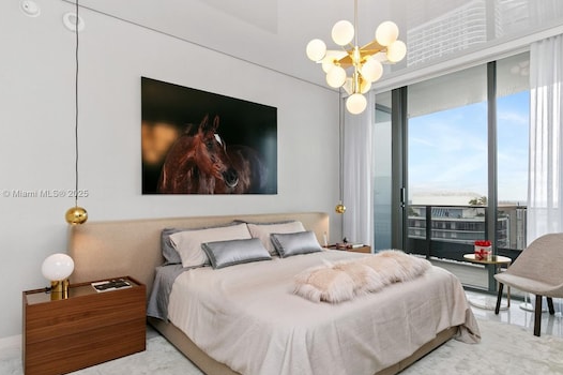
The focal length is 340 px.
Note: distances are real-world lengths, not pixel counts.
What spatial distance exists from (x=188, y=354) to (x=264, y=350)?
1.07m

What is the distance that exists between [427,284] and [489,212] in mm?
2146

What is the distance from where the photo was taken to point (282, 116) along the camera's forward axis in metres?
4.56

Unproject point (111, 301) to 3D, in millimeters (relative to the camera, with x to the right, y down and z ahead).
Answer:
(-1243, 840, 2517)

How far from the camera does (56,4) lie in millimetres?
2931

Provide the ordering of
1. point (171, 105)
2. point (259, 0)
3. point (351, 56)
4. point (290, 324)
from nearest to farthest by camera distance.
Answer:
point (290, 324) < point (351, 56) < point (259, 0) < point (171, 105)

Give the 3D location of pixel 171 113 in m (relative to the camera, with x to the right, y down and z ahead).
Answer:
(-1.11, -0.76, 3.50)

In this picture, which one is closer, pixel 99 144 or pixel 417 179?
pixel 99 144

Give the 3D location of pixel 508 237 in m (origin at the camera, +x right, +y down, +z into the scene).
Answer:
(2.71, 0.59, 3.92)

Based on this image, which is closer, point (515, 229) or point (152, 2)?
point (152, 2)

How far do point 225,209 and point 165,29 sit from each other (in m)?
1.96

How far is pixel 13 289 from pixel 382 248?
4.29 m

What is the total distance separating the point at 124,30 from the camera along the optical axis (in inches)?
128

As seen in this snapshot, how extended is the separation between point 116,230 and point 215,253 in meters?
0.89

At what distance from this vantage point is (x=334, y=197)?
5.24 meters

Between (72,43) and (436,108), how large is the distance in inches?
166

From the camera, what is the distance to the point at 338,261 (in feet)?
9.14

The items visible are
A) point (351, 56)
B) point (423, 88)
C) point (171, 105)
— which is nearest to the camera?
point (351, 56)

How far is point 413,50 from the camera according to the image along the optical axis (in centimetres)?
385

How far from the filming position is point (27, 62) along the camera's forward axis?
2.81 meters

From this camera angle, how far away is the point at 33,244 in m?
2.81

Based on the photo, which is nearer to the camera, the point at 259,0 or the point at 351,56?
the point at 351,56

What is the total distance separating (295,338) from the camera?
1.59 m
